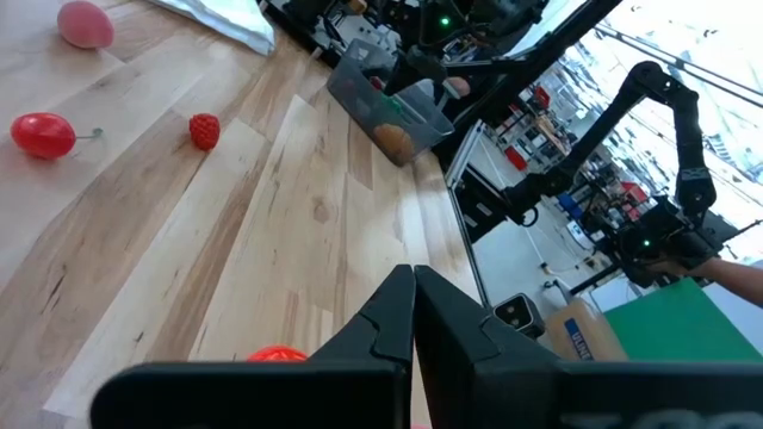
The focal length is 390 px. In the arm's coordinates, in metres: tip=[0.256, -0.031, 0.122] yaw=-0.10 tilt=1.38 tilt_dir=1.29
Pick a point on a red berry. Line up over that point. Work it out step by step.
Red berry: at (203, 124)
Where the gripper would land: below the picture
Gap right in the picture ~ -0.091 m
Gap up in the picture ~ 0.209 m
Picture right, in the arm's axes = (cos(yaw), sin(yaw)) = (cos(-0.10), sin(-0.10)) = (0.995, -0.100)
Picture up, in the arm's axes = (-sin(yaw), cos(yaw)) = (0.100, 0.995)
Move = gap right * picture right + gap up * picture up = -0.091 * (0.995, -0.100) + 0.209 * (0.100, 0.995) = (-0.070, 0.217) m
Target = tip + move = (0.256, -0.031) + (-0.070, 0.217) = (0.186, 0.186) m
Distance to move = sqrt((-0.070)**2 + 0.217**2) = 0.228 m
Already lined up (within 0.02 m)? 0.228 >= 0.02, so no
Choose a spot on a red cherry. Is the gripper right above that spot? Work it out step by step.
Red cherry: at (43, 136)
Where the gripper would land: below the picture
Gap right in the picture ~ -0.141 m
Gap up in the picture ~ 0.110 m
Picture right, in the arm's axes = (cos(yaw), sin(yaw)) = (cos(-0.10), sin(-0.10)) = (0.995, -0.100)
Picture up, in the arm's axes = (-sin(yaw), cos(yaw)) = (0.100, 0.995)
Move = gap right * picture right + gap up * picture up = -0.141 * (0.995, -0.100) + 0.110 * (0.100, 0.995) = (-0.129, 0.124) m
Target = tip + move = (0.256, -0.031) + (-0.129, 0.124) = (0.127, 0.093) m
Distance to move = sqrt((-0.129)**2 + 0.124**2) = 0.179 m
Lined up (within 0.02 m)? 0.179 >= 0.02, so no
